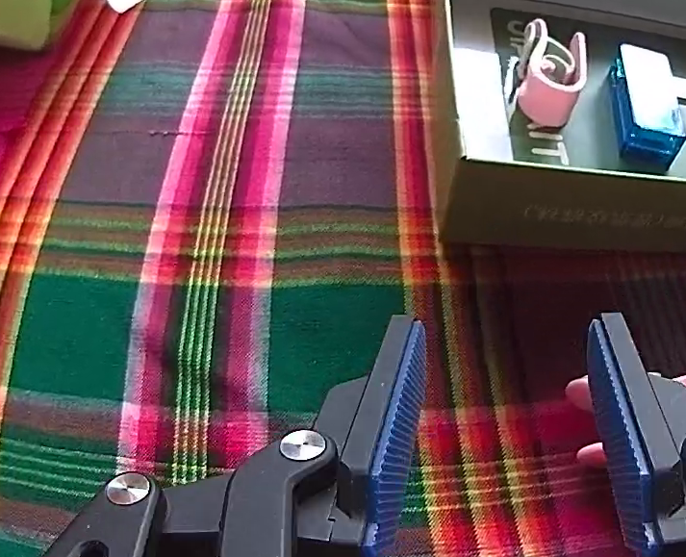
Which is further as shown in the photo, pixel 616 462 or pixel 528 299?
pixel 528 299

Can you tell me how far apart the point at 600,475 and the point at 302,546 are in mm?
94

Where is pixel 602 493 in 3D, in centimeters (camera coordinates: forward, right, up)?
(13.4, 6.2, -5.7)

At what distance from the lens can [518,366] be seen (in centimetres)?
15.4

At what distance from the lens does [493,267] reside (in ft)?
0.556

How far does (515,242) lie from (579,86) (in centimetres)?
6.7

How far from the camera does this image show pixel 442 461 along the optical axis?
0.141m

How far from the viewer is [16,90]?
206 mm

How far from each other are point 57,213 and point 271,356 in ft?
0.285

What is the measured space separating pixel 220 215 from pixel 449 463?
0.319 ft

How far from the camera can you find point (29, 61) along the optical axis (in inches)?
8.49

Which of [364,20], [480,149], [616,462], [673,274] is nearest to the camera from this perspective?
[616,462]

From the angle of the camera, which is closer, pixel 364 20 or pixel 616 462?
pixel 616 462

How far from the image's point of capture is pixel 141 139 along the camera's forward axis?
19.4 centimetres

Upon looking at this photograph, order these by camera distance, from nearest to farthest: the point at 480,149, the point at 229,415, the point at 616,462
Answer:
the point at 616,462 → the point at 229,415 → the point at 480,149

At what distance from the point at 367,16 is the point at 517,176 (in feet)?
0.417

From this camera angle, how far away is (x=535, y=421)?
0.146m

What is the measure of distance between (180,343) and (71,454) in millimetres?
44

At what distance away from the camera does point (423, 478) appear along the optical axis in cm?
13.9

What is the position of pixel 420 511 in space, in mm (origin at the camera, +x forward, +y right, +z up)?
(134, 16, -56)

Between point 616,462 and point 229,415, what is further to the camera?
point 229,415

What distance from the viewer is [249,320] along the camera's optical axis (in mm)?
161

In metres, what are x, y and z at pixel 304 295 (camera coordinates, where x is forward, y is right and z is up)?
(0.165, -0.011, -0.005)
